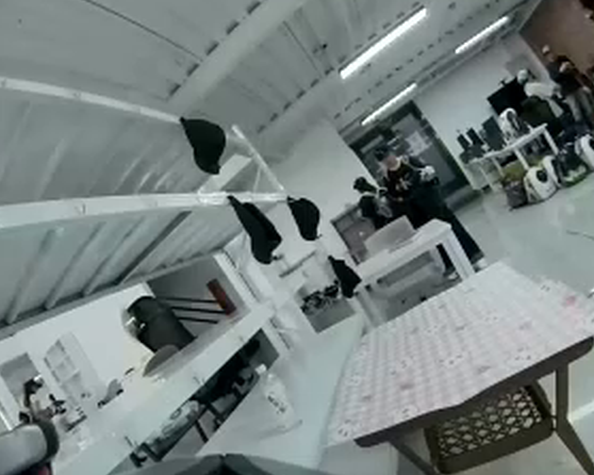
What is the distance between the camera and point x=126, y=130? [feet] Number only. 3.8
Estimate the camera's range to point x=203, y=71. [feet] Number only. 8.7
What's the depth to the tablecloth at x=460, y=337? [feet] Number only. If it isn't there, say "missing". 2.9
